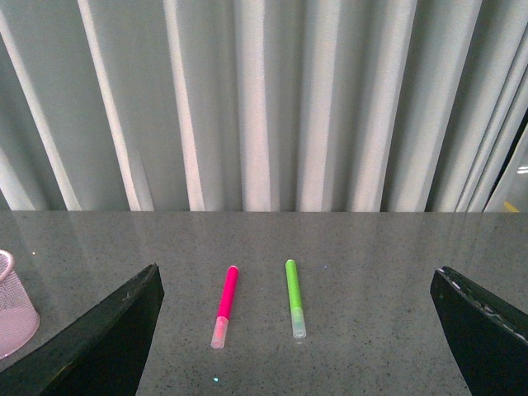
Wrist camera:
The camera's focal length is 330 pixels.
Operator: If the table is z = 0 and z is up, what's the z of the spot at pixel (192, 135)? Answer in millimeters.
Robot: approximately 166 millimeters
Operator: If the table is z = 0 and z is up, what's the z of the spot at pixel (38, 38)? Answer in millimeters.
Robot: approximately 323 millimeters
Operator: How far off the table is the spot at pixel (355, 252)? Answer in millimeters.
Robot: approximately 0 millimeters
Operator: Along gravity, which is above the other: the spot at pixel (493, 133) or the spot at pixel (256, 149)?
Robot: the spot at pixel (493, 133)
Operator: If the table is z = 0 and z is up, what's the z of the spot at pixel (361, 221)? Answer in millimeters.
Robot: approximately 0 millimeters
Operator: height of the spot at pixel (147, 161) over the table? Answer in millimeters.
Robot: approximately 105 millimeters
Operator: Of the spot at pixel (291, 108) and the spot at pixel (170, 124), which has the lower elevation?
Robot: the spot at pixel (170, 124)
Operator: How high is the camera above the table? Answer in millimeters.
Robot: approximately 341 millimeters
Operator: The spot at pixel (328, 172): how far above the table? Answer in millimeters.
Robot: approximately 88 millimeters
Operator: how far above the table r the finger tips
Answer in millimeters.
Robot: approximately 273 millimeters
